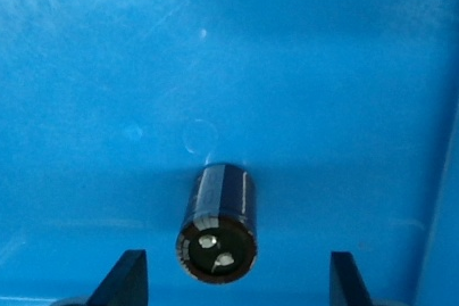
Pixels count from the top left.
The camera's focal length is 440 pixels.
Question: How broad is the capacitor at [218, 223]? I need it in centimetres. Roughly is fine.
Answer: 3

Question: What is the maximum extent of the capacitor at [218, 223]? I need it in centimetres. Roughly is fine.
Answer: 5

